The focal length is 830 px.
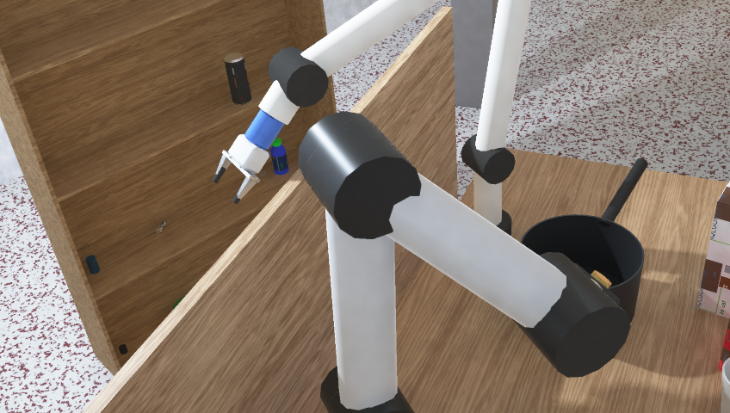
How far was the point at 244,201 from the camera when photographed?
8.012 ft

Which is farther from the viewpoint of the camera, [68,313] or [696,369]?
[68,313]

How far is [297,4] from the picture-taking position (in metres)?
2.365

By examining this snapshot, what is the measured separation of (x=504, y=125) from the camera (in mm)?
1445

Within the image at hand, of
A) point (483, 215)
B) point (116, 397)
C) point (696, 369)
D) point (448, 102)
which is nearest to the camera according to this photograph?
point (116, 397)

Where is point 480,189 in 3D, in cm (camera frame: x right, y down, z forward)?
(21.3, -3.1, 151.9)

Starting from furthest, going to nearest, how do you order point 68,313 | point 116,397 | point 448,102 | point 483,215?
point 68,313, point 448,102, point 483,215, point 116,397

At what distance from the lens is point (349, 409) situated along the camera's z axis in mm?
1100

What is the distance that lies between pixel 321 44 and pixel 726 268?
730 millimetres

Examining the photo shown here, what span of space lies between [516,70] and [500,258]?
563mm

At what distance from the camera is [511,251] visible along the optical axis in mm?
936

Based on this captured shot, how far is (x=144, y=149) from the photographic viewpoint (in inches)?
83.17

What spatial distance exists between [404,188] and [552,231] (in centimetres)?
63.3

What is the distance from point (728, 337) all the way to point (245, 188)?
0.757 meters

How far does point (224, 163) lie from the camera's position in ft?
4.254

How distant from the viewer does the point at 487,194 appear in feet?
4.988

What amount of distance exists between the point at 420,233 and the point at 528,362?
1.678ft

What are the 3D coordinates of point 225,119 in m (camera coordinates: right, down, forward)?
(-0.372, -0.234, 2.213)

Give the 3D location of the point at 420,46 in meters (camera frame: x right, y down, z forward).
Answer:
(0.107, -0.309, 1.591)

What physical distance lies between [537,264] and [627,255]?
52.6cm

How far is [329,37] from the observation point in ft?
4.079

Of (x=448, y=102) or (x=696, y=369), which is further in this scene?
(x=448, y=102)

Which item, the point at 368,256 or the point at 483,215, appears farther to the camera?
the point at 483,215
